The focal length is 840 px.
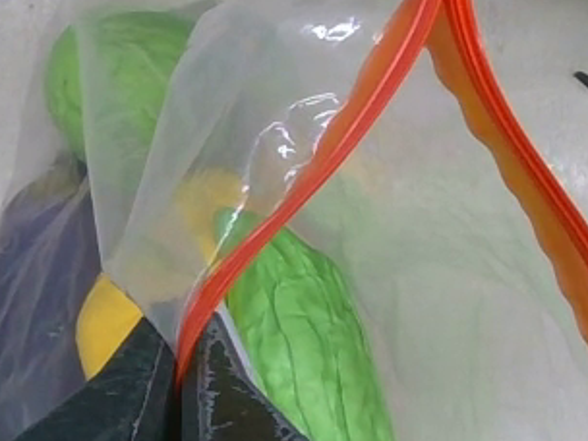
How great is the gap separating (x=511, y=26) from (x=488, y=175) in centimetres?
6.5

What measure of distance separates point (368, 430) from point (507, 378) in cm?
13.0

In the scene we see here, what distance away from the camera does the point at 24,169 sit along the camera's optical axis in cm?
34.4

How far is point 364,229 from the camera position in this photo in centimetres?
35.6

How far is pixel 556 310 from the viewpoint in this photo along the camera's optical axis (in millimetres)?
361

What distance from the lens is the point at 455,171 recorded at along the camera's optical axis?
359 mm

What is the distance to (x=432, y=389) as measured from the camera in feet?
1.170

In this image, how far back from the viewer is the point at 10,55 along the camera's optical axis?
0.345 metres

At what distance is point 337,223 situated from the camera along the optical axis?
355mm

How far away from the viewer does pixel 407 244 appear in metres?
0.357

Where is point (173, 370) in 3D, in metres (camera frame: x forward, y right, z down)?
(0.111, -0.016, 0.020)

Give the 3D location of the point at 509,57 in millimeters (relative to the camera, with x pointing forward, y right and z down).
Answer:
(362, 91, -70)

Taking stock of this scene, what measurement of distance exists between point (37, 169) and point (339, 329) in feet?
0.528

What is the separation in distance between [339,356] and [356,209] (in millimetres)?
115

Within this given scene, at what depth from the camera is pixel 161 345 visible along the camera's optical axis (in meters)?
0.119

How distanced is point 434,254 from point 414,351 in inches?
1.62

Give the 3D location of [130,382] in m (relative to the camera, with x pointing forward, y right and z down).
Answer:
(0.104, -0.021, 0.020)
